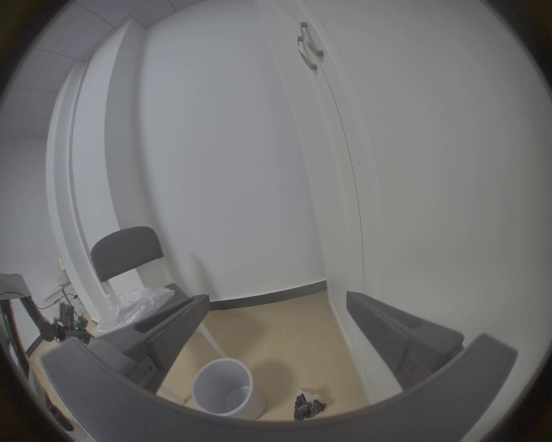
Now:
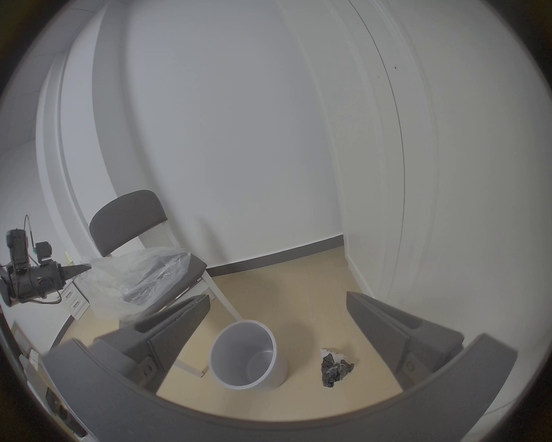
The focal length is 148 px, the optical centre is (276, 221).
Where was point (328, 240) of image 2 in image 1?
[312, 285]
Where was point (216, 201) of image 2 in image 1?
[209, 242]
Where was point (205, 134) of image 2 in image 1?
[205, 181]
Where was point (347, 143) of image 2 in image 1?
[324, 209]
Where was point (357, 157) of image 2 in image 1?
[331, 223]
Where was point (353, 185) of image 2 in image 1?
[329, 244]
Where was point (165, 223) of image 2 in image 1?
[161, 259]
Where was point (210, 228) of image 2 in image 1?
[202, 266]
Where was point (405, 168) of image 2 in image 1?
[362, 248]
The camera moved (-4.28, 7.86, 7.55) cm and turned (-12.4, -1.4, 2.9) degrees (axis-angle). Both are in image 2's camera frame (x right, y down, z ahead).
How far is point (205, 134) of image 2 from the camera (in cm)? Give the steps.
Match in image 1: (205, 181)
Lens distortion: too large to triangulate
Estimated depth ≈ 68.7 cm
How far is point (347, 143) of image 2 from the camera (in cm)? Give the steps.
Match in image 1: (324, 209)
Lens distortion: too large to triangulate
Estimated depth ≈ 38.5 cm
